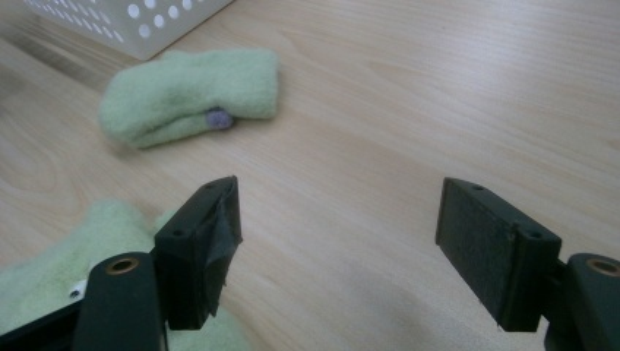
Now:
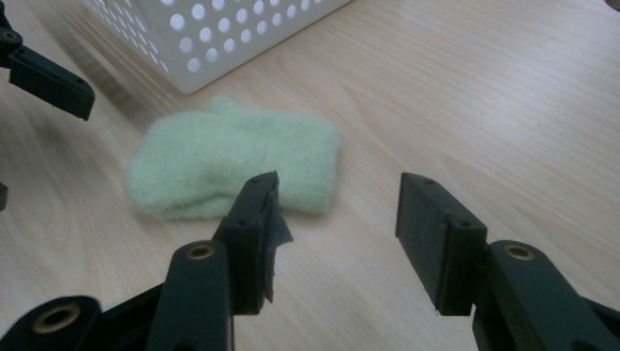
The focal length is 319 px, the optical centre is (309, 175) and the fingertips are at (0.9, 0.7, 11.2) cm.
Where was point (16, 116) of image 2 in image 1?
out of view
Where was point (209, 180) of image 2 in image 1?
[171, 101]
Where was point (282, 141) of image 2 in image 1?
[229, 67]
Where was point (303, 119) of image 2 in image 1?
[244, 50]
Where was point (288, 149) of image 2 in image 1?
[235, 71]
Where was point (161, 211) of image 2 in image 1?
[134, 136]
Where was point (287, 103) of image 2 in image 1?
[231, 47]
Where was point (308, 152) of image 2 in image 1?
[252, 70]
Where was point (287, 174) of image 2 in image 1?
[236, 87]
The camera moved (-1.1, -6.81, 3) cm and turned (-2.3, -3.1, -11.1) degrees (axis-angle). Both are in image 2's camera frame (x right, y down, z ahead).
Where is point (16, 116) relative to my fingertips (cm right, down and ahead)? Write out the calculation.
In image 1: out of view, so can't triangulate
Depth ≈ 22.7 cm
Right of the camera ≈ -21.0 cm
Down from the camera ≈ -4.2 cm
Offset = (right, down, depth) - fingertips = (-21.0, -4.2, 22.7) - (0.9, 0.7, 11.2) = (-21.9, -4.9, 11.5) cm
Between the fingers? no
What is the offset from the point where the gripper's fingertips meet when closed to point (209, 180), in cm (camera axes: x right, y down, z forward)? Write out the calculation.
In image 1: (171, 101)
Lens distortion: small
Corrected for the turn = (171, 101) rotated by (2.3, 3.1, 11.1) degrees = (207, 66)
Disparity in y = 66 - 180 = -114 px
Pixels from centre = 66 - 175 = -109 px
Depth = (focal length × move down - pixels from centre × move ahead) / disparity = (319 × (-6.81) - (-109) × 3) / (-114) = (-2172.39 - (-327)) / (-114) = -1845.39 / (-114) = 16.2 cm
Right of the camera = (x - centre x) × depth / focal length = (209 - 309) × 16.2 / 319 = -5.1 cm
Down from the camera = (y - centre y) × depth / focal length = (180 - 175) × 16.2 / 319 = 0.3 cm
Offset = (right, down, depth) - fingertips = (-5.1, 0.3, 16.2) - (0.9, 0.7, 11.2) = (-6.0, -0.4, 5.0) cm
Between the fingers? no
